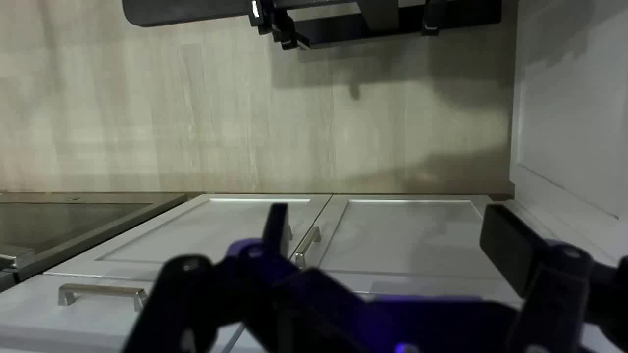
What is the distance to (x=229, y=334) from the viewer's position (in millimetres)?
445

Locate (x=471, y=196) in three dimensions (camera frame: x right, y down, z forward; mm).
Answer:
(438, 53, 1021)

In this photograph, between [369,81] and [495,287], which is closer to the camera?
[495,287]

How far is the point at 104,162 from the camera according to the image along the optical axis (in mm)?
1330

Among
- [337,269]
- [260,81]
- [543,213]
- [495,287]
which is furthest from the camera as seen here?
[260,81]

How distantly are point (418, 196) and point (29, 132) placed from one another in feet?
4.756

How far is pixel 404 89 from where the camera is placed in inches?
41.43

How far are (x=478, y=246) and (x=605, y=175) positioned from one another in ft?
0.752

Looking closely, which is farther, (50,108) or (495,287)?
(50,108)

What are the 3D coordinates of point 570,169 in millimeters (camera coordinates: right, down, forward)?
(478, -15, 678)

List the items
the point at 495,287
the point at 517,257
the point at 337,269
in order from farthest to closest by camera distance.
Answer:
the point at 337,269
the point at 495,287
the point at 517,257

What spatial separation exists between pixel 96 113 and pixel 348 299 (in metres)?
1.469

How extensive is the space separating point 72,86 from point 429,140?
4.108 feet

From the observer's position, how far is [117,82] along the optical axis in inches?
49.24

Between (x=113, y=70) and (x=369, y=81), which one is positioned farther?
(x=113, y=70)

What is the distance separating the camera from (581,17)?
2.096 ft

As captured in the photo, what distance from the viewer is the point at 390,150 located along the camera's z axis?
1100mm

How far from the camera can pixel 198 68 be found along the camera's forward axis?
1176 millimetres

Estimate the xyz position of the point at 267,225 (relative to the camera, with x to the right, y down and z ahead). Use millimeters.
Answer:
(-18, 18, 134)

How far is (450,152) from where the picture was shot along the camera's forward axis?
1060 millimetres

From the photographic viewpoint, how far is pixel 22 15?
1.279 meters

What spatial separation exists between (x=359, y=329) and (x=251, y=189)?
1.179 m

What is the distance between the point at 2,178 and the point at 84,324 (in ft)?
4.414
